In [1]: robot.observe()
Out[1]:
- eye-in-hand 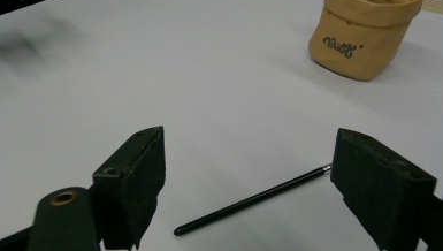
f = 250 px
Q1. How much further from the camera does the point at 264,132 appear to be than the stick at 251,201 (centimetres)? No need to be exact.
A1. 4 cm.

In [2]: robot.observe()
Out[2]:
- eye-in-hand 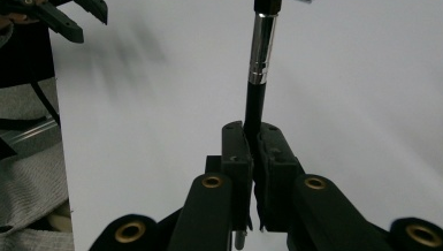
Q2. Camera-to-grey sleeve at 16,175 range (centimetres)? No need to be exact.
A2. 35 cm.

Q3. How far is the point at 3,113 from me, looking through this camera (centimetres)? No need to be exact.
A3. 117 cm.

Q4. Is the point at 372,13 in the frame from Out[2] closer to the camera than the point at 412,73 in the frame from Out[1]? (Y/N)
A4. N.

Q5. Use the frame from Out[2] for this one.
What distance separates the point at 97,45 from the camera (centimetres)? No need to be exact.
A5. 38 cm.

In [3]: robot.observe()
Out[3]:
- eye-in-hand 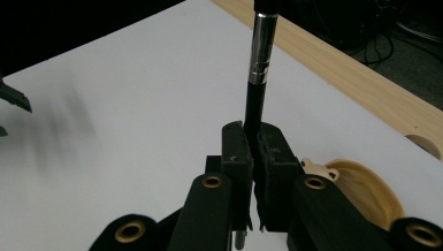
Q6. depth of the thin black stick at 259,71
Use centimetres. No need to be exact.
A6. 9 cm.

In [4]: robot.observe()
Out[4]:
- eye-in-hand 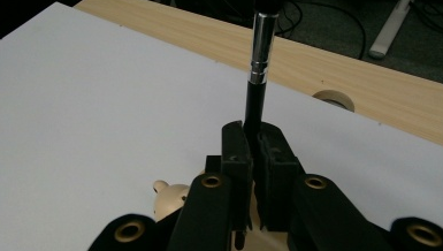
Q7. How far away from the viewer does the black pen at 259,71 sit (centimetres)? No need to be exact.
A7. 8 cm.

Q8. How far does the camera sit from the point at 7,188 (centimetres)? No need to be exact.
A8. 28 cm.

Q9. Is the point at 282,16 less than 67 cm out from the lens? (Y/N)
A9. N.

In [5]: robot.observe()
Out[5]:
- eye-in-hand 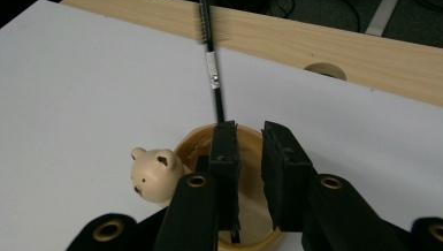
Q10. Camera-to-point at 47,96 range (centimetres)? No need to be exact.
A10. 33 cm.

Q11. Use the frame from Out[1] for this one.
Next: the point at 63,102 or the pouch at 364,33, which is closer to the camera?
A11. The pouch at 364,33.

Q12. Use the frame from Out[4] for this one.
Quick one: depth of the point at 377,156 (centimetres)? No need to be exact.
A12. 22 cm.

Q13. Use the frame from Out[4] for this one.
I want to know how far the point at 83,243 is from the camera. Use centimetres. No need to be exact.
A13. 23 cm.

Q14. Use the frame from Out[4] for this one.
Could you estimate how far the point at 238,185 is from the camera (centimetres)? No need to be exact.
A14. 8 cm.

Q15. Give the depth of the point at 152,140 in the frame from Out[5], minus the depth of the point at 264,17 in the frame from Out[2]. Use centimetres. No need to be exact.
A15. 18 cm.

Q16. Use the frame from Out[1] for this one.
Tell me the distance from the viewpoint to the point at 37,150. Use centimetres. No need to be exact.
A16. 24 cm.

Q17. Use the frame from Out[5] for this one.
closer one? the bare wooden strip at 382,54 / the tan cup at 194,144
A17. The tan cup.

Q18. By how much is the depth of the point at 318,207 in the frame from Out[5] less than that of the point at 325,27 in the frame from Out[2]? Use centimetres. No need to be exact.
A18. 25 cm.

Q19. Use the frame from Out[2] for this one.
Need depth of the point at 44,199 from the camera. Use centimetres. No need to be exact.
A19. 33 cm.

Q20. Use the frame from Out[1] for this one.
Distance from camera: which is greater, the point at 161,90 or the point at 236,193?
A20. The point at 161,90.

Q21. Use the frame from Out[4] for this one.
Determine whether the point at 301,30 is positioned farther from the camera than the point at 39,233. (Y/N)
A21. Y.

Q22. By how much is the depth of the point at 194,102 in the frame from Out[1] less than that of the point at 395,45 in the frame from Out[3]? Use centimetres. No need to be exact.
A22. 108 cm.

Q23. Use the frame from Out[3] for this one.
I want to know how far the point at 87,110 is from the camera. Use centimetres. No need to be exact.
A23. 42 cm.

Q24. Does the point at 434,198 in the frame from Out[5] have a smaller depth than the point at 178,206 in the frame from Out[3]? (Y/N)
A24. Y.

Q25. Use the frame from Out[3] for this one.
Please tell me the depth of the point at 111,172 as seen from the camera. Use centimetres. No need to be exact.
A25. 34 cm.

